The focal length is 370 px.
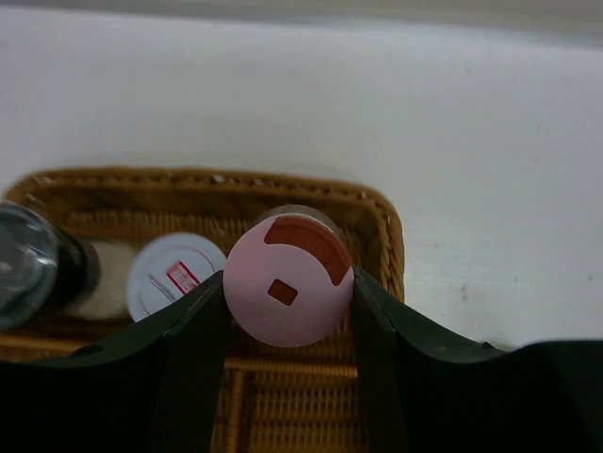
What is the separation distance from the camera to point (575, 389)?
1.22 inches

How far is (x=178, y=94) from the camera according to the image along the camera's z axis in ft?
1.16

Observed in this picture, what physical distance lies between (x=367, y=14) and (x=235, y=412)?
1.241 ft

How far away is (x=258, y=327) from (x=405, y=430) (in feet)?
0.25

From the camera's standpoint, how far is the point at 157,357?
7.2 cm

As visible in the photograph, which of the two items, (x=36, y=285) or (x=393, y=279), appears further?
(x=393, y=279)

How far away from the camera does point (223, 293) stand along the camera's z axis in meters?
0.13

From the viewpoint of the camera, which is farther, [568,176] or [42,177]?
[568,176]

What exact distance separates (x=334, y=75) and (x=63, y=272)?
281mm

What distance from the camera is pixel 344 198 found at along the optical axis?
0.858ft

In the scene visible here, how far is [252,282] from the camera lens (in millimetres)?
134

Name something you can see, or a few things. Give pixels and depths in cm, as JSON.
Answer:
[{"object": "pink-capped bottle", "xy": [283, 311], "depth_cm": 13.4}]

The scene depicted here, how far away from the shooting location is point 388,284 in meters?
0.25

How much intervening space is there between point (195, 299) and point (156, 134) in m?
0.28

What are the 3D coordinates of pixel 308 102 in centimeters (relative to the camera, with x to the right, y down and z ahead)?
(0.5, -11.9, 34.7)

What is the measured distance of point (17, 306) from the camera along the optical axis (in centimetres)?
17.4

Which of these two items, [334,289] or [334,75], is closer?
[334,289]

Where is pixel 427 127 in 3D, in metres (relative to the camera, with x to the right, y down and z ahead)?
(0.114, -0.093, 0.338)
